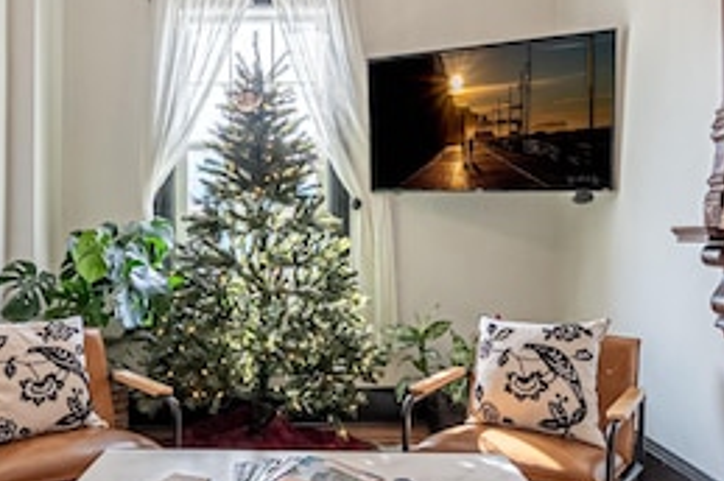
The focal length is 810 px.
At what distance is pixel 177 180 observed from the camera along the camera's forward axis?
4.67m

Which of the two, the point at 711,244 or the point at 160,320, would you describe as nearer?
the point at 711,244

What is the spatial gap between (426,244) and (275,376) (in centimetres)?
135

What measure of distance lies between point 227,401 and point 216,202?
1.02 meters

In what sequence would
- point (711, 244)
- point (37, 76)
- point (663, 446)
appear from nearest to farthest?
point (711, 244)
point (663, 446)
point (37, 76)

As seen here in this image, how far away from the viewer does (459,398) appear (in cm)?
384

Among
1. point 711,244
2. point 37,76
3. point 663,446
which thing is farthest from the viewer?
point 37,76

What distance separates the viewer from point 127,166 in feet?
15.0

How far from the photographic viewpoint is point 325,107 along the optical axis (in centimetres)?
460

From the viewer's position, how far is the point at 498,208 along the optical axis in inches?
186

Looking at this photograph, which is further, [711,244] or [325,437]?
[325,437]

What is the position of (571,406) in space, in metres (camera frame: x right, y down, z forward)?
(0.75, 0.61, 3.00)

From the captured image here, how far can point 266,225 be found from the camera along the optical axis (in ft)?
13.1

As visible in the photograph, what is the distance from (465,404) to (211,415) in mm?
1260

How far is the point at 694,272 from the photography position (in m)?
3.22

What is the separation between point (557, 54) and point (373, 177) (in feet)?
3.83

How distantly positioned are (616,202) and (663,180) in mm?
520

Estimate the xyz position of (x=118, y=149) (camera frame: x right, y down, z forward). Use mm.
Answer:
(-1420, -526, 4579)

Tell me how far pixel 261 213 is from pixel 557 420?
1.78 m

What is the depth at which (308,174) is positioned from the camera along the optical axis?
4192mm

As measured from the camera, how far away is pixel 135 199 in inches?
180

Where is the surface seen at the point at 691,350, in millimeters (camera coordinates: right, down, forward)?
(1275, 432, 3240)

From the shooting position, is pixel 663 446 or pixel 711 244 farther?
pixel 663 446
